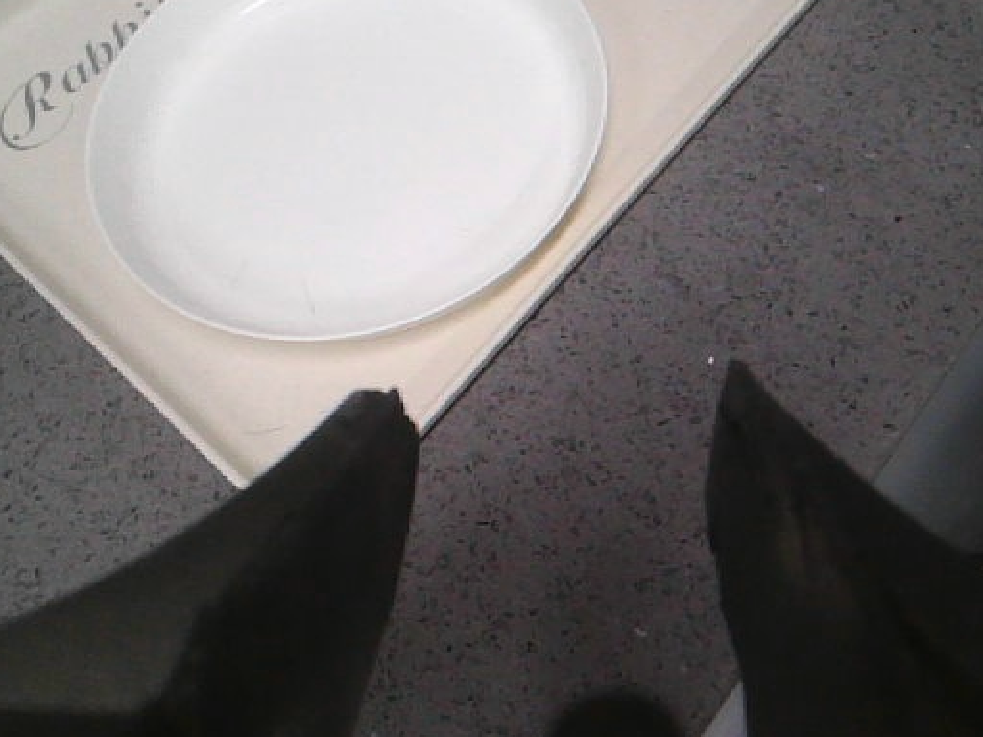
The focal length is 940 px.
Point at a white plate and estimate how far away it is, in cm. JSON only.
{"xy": [354, 121], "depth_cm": 35.0}
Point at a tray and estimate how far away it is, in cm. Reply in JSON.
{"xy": [29, 54], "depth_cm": 38.4}
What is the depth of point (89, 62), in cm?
37.9
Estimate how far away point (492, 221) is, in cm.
32.3
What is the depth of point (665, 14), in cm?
36.6
